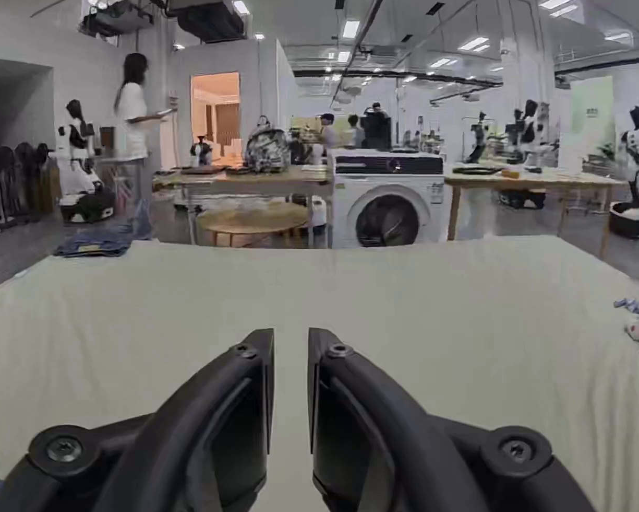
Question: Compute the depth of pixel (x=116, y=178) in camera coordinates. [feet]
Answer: ~11.2 ft

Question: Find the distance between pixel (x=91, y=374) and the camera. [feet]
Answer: ~1.3 ft

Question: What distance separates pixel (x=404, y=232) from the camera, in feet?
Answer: ~5.2 ft

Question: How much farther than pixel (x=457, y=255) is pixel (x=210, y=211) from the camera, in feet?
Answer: ~3.3 ft

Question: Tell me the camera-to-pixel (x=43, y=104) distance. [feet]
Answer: ~9.1 ft

